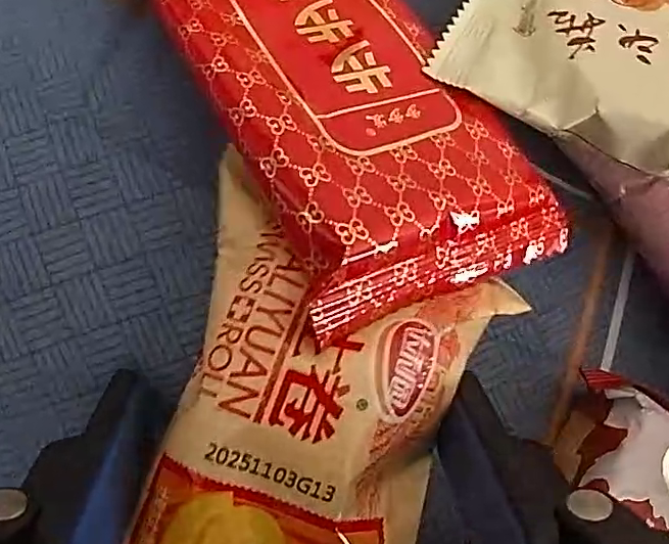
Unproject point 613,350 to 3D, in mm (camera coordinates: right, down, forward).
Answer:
(71, 21, 148)

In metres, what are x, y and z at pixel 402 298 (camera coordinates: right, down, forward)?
(0.011, 0.004, 0.103)

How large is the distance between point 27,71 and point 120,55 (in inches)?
0.85

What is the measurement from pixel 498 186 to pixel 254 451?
0.063 meters

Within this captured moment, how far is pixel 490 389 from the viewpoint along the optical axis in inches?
5.42

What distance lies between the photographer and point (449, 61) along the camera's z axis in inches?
4.80

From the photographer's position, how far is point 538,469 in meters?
0.090

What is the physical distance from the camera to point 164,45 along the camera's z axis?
130mm

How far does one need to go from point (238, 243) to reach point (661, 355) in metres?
0.117

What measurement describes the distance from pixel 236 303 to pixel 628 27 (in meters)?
0.104

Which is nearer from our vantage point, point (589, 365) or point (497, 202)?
point (497, 202)

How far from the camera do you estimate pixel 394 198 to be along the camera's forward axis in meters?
0.103

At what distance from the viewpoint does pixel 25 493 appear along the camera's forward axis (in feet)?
0.253

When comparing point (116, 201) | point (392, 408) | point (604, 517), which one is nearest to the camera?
point (604, 517)

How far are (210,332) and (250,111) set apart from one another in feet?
0.125

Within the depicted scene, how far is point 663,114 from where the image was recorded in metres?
0.113

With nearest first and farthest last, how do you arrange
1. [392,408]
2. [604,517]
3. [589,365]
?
[604,517], [392,408], [589,365]

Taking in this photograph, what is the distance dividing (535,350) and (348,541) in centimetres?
6.8

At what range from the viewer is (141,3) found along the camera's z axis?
0.130 metres

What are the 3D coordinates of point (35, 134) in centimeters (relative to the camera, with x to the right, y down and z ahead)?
(-6.3, -2.9, 12.0)

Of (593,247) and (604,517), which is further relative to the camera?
(593,247)

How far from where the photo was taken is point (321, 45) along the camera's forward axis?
116mm

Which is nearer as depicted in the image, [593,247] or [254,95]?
[254,95]
